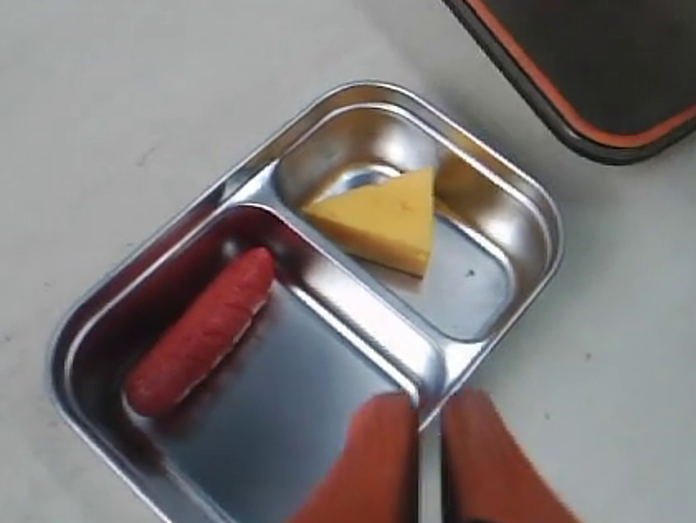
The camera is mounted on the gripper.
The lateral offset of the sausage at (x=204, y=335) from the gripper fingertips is 10.4 cm left.
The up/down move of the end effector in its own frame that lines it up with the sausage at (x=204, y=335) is 10.6 cm down.
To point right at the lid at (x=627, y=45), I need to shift 12.8 cm right and 0.6 cm up.
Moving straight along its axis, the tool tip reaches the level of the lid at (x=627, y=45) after 42.1 cm.
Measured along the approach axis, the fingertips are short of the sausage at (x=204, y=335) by 24.5 cm.
